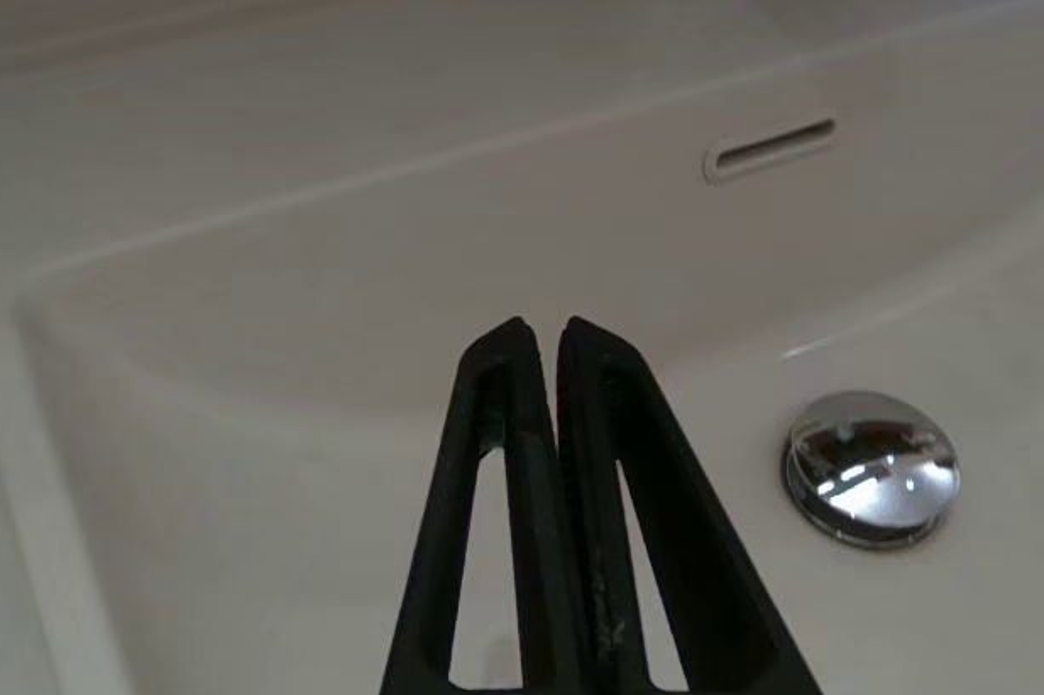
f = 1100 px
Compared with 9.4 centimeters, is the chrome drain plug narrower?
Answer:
Yep.
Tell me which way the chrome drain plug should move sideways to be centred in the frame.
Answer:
left
